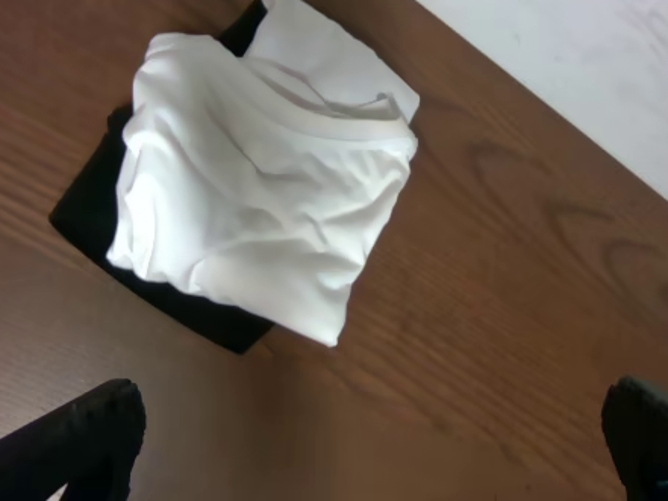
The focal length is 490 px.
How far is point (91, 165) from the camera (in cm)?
33.4
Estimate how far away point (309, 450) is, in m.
0.39
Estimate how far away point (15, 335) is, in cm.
32.0
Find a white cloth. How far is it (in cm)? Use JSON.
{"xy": [270, 138], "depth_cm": 32.7}
